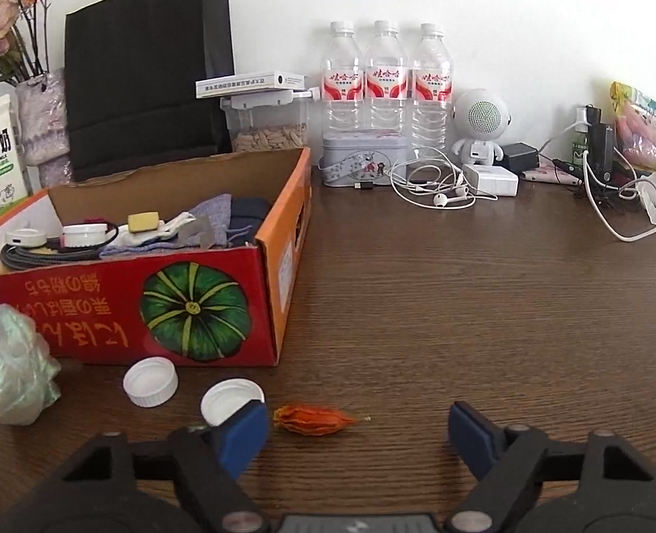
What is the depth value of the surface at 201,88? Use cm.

Roughly 40.5 centimeters

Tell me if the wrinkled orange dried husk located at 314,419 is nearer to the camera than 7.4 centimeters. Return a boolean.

False

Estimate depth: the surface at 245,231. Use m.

Roughly 0.280 meters

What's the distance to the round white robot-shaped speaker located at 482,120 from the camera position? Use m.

Roughly 0.499 meters

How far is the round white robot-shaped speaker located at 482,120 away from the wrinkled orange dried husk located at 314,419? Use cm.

Roughly 49.2 centimeters

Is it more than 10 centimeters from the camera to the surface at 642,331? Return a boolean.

True

